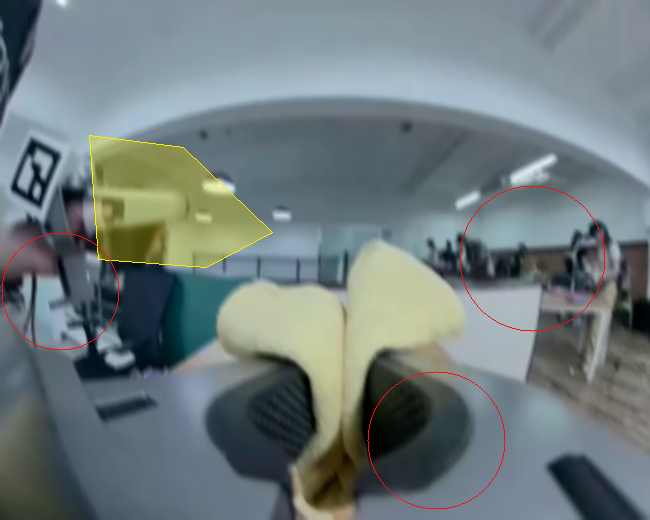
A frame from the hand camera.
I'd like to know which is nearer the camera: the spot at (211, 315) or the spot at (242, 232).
the spot at (211, 315)
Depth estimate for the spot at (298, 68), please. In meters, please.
1.1 metres
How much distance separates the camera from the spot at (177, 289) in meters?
1.2 metres
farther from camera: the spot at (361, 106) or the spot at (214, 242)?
the spot at (214, 242)
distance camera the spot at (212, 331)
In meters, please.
1.2 metres
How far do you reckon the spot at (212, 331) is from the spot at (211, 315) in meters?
0.1 metres
